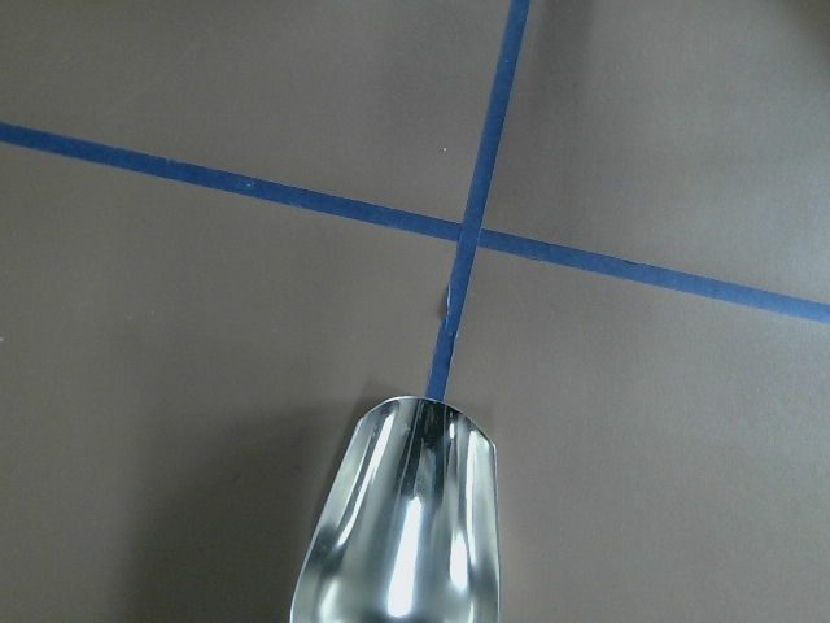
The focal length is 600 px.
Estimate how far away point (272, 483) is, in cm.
31.3
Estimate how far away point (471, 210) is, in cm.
31.8
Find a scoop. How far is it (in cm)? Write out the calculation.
Pixel: (405, 541)
Endpoints: (323, 510), (496, 510)
Span in the image = 496 − 323 = 173 px
Physical span ≈ 8.7 cm
Distance = focal length × physical span ÷ span in the image = 600 × 8.7 ÷ 173 = 30.2 cm
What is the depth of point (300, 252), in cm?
31.4
